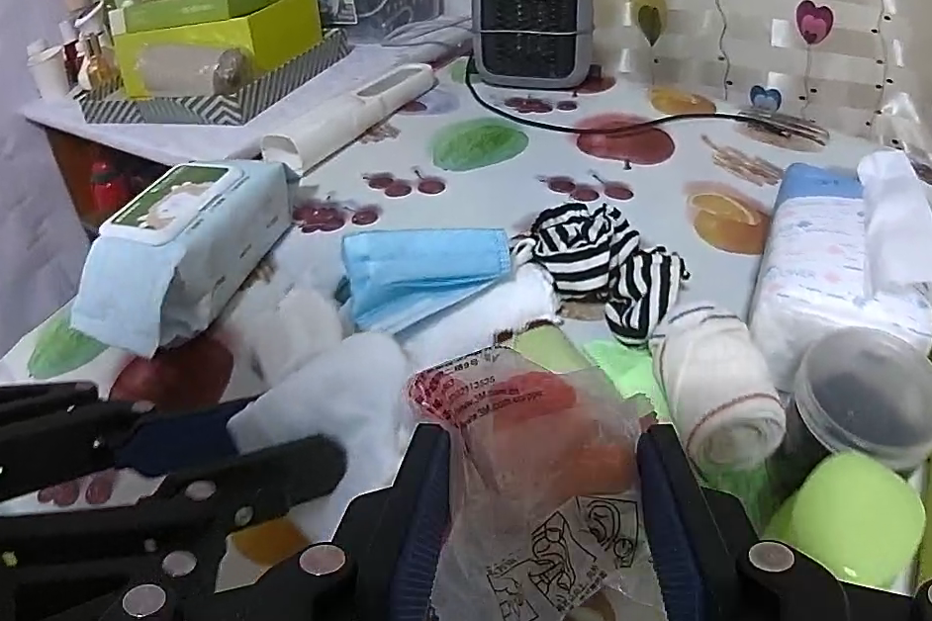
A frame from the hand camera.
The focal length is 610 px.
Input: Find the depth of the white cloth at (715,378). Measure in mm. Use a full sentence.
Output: The camera sees the white cloth at (715,378) at a depth of 235 mm.
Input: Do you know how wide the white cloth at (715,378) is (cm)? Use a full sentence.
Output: To fit around the white cloth at (715,378), the fingers should spread 4.3 cm.
